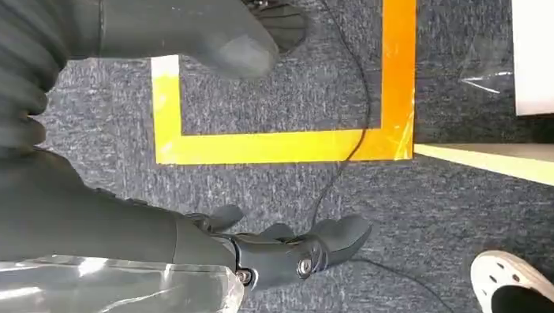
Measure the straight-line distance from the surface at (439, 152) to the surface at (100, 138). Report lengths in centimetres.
about 71 cm
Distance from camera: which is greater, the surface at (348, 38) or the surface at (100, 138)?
the surface at (100, 138)
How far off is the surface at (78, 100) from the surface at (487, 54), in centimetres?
about 88 cm
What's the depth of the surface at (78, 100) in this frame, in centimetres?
about 79 cm
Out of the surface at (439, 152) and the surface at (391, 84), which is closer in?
the surface at (439, 152)
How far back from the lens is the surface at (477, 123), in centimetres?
about 65 cm
